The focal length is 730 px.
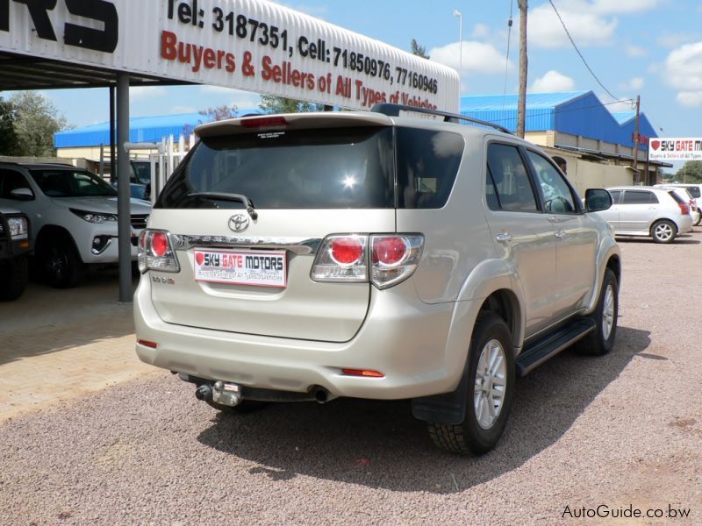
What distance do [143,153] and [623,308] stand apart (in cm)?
2639

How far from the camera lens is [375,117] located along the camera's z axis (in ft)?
11.9

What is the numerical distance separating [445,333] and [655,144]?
61.2 m

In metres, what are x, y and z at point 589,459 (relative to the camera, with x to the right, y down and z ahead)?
(1.34, 1.11, 4.10)

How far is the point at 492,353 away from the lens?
13.6 ft

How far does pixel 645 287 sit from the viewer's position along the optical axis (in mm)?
11477

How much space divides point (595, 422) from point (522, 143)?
1971 millimetres

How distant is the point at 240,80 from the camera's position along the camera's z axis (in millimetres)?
10633

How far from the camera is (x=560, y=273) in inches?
209

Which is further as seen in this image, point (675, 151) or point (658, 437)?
point (675, 151)

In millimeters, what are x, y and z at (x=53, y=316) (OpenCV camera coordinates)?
(-3378, 604, 8273)

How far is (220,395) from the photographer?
3.85 m

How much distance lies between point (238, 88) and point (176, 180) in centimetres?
676

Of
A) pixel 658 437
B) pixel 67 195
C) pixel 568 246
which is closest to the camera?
pixel 658 437

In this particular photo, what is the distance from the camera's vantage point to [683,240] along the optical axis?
22078 millimetres

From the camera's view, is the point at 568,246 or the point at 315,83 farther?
the point at 315,83

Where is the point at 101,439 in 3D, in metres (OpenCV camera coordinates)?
(-1.52, 1.08, 4.43)

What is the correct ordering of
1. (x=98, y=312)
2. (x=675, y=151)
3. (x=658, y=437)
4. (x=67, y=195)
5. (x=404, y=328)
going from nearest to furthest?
(x=404, y=328), (x=658, y=437), (x=98, y=312), (x=67, y=195), (x=675, y=151)

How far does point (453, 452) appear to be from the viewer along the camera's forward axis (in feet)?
13.2

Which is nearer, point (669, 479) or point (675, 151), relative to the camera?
point (669, 479)

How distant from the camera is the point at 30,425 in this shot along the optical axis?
15.4 feet

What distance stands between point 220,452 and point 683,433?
2846 millimetres

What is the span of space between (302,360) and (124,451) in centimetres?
145
